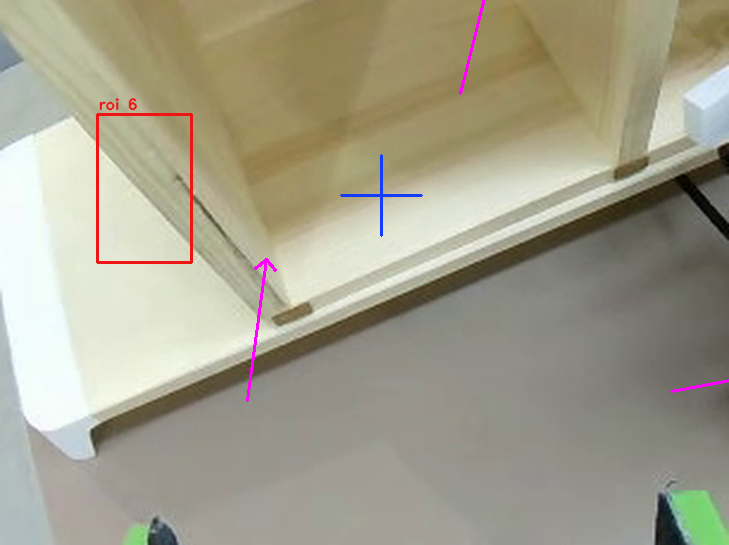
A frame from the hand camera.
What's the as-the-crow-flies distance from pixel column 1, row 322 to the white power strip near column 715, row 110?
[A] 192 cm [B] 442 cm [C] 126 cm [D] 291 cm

[C] 126 cm

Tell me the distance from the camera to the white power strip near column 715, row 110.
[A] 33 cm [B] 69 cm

[A] 33 cm

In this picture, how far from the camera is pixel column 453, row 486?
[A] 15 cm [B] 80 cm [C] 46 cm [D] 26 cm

[C] 46 cm

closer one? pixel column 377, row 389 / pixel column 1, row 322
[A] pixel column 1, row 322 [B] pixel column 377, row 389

[B] pixel column 377, row 389

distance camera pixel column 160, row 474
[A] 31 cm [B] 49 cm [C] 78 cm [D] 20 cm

[B] 49 cm

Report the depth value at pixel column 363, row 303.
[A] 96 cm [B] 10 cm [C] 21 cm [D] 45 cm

[D] 45 cm

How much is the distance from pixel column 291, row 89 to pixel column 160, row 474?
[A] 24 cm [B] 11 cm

[A] 24 cm

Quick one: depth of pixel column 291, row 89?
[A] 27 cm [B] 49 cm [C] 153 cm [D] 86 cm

[B] 49 cm

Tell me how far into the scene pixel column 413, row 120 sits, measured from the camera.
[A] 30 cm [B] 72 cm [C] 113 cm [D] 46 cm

[D] 46 cm

